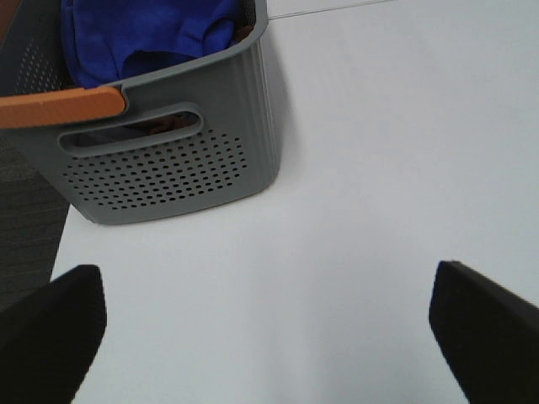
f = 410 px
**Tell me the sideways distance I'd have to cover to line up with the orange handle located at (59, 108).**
left by 0.152 m

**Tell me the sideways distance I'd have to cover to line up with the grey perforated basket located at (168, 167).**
left by 0.091 m

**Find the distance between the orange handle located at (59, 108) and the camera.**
0.313 m

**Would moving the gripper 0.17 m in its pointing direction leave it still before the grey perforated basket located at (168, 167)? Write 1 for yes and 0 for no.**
1

